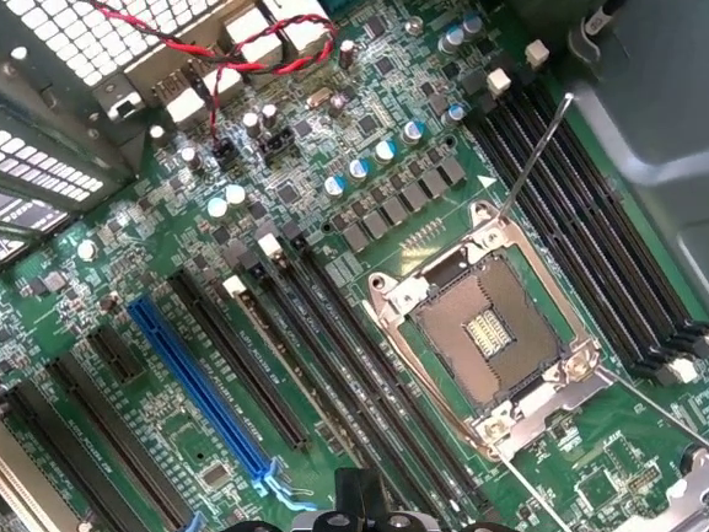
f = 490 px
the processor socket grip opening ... 3.0 inches
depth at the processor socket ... 8.6 inches
